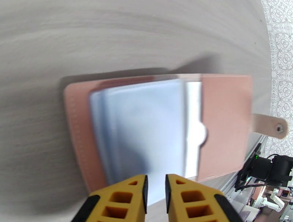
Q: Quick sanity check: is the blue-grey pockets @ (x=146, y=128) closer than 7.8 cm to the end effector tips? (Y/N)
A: Y.
